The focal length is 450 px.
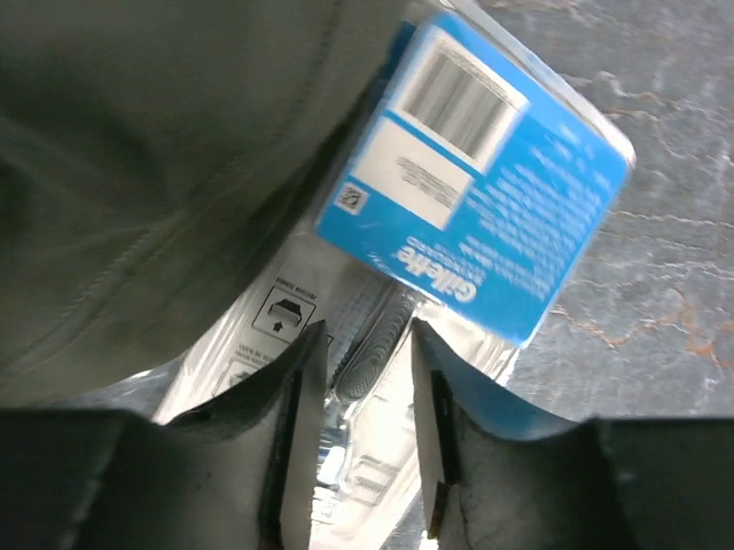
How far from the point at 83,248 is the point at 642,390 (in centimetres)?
21.5

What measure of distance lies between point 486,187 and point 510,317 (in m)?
0.04

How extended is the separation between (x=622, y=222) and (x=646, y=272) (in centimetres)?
2.6

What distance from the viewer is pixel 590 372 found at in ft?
0.61

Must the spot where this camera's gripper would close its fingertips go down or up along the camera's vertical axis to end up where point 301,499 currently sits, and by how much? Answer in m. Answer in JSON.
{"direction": "down", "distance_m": 0.026}

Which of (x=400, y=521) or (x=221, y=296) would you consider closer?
(x=221, y=296)

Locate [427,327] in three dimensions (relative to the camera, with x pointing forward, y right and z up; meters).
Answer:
(0.134, 0.016, -0.015)

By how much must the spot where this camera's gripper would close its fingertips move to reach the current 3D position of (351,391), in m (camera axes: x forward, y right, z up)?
(0.001, -0.006, -0.020)

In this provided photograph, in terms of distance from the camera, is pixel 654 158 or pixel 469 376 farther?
pixel 654 158

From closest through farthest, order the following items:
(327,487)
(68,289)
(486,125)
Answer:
(68,289)
(486,125)
(327,487)

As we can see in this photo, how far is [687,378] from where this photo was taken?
20.1cm

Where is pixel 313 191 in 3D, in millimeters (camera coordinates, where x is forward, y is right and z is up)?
(125, -17, 24)

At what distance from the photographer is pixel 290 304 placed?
13.7 cm

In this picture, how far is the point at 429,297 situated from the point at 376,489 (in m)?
0.09

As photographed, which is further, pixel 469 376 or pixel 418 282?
pixel 418 282

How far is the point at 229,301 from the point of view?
0.425 feet

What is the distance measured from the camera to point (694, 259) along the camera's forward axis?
0.600ft

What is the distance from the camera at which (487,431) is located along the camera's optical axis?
2.43 inches

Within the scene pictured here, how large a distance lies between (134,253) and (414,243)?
0.07 meters

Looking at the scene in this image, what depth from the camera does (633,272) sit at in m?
0.18

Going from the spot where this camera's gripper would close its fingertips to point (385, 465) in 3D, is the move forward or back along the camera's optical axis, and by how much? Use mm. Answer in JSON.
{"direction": "forward", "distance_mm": 19}

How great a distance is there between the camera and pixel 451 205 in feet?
0.42

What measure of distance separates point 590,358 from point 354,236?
12.0 centimetres

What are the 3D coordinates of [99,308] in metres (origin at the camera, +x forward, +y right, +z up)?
(0.104, -0.064, -0.007)

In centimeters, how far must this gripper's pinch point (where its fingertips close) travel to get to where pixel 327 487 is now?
6.2

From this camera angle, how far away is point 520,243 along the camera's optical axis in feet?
0.44

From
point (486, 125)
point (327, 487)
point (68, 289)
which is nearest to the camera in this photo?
point (68, 289)
